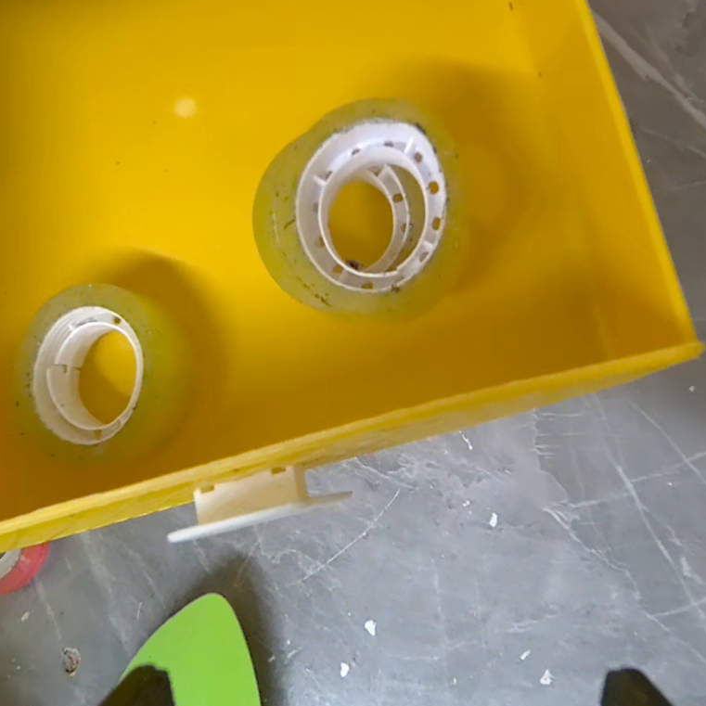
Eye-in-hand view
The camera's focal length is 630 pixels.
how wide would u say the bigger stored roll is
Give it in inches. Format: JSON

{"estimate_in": 2.2}

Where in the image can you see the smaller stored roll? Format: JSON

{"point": [172, 362]}

